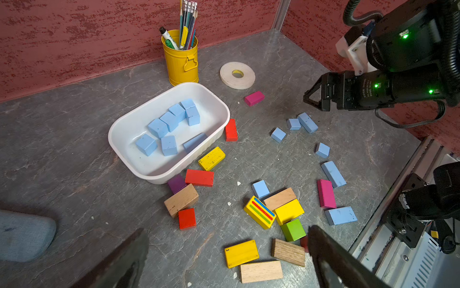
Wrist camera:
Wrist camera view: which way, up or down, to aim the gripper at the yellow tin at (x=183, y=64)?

up

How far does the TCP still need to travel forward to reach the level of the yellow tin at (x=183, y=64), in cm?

41.0 centimeters

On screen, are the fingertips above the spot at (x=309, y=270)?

yes

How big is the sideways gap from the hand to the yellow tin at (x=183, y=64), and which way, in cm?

12.0 centimeters left

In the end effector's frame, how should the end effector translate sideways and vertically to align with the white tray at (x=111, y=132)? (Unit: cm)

23.2 centimeters left, then 4.0 centimeters down

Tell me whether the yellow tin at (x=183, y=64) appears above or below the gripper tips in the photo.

above

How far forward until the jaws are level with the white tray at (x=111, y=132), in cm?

23.2 centimeters

